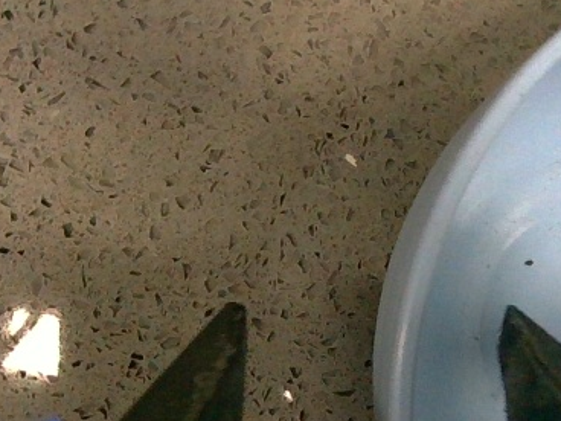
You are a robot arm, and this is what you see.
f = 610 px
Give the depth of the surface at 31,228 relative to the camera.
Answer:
Depth: 11.8 centimetres.
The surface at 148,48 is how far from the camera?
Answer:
12.4 centimetres from the camera.
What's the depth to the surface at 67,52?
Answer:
I'd estimate 12.1 centimetres.
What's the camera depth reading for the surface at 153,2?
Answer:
I'd say 12.5 centimetres.
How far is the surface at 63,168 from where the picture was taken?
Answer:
I'd estimate 12.0 centimetres.
